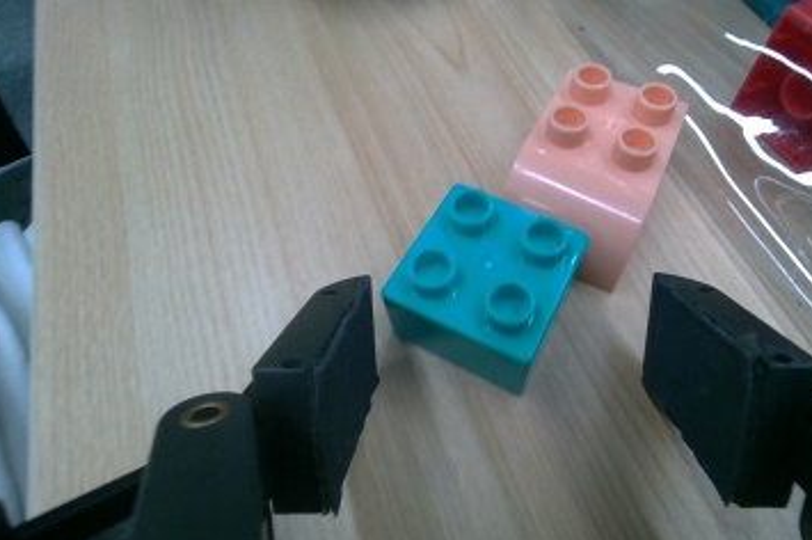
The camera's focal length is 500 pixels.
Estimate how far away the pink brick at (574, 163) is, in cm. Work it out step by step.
True size ≈ 3.1 cm
Opposite edges: (524, 143), (654, 195)
Size in the image = √((654 − 524)² + (195 − 143)²) = 140 px
Distance = focal length × true size ÷ size in the image = 500 × 3.1 ÷ 140 = 11.1 cm
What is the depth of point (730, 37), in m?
0.161
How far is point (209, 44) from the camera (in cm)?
16.3
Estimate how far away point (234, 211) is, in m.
0.129
